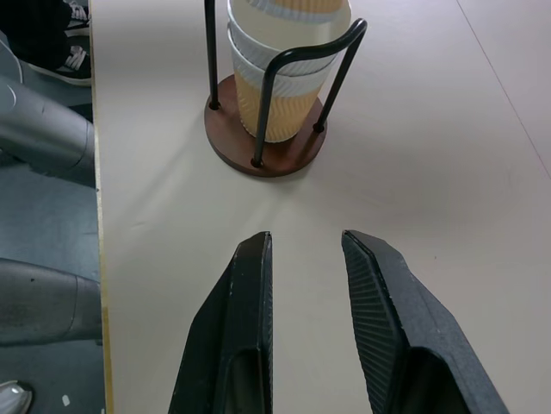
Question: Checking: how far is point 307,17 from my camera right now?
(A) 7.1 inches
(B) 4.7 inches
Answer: (A)

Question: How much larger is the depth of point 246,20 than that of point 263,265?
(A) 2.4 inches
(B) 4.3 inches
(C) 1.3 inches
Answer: (B)

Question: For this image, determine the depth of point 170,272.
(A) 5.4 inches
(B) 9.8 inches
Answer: (B)

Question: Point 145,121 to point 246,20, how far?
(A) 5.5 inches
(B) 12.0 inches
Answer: (A)

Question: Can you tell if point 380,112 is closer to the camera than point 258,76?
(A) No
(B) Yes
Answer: (A)

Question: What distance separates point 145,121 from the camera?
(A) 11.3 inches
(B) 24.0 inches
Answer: (A)

